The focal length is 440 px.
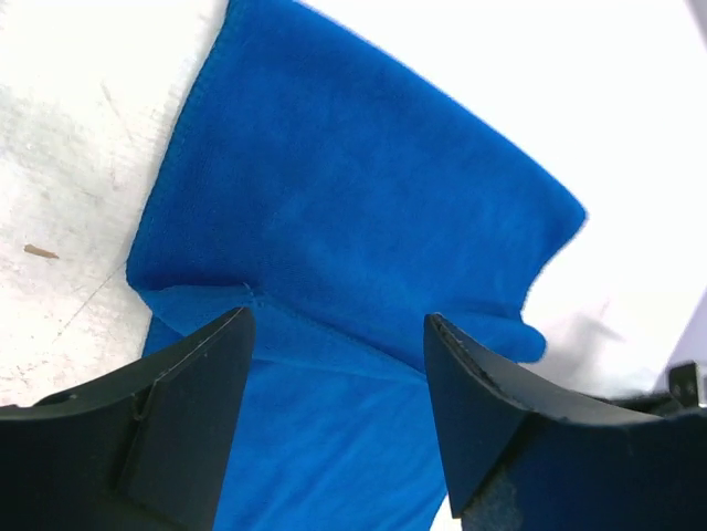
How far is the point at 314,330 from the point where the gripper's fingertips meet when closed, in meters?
0.10

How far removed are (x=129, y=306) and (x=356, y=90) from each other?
0.16 metres

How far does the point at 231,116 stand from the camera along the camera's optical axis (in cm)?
20.2

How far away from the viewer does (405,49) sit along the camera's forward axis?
0.790 feet

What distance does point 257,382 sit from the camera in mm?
250

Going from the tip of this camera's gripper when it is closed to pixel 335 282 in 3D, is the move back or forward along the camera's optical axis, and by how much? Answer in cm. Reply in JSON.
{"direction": "forward", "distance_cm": 10.5}

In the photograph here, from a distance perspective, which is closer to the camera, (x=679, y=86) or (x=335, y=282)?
(x=335, y=282)

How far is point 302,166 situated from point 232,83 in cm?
5.1

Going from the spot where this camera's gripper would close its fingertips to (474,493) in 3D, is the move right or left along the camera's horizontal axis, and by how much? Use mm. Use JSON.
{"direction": "right", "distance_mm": 29}

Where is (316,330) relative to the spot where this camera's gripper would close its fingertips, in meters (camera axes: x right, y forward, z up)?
(-0.015, 0.101, -0.017)

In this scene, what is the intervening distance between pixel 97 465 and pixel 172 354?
41mm

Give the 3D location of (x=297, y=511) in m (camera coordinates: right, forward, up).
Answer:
(-0.037, 0.301, -0.168)

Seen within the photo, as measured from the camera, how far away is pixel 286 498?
0.955ft

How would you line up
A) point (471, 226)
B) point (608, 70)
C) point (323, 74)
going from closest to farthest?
point (323, 74)
point (471, 226)
point (608, 70)

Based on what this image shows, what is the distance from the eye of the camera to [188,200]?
205 mm

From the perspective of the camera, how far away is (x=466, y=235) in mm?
301

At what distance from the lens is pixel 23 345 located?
0.623 feet

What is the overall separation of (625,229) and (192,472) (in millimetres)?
456

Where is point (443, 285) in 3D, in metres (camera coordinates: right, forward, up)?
(0.064, 0.304, -0.011)

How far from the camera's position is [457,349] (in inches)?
4.19

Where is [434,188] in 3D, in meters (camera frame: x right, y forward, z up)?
(0.053, 0.274, 0.052)

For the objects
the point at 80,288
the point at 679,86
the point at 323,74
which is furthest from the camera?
the point at 679,86

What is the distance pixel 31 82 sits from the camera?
0.540 ft

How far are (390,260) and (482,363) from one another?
17.9cm

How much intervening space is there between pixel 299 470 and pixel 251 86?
0.24 metres

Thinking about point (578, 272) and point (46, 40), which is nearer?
point (46, 40)

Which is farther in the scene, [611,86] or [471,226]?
[611,86]
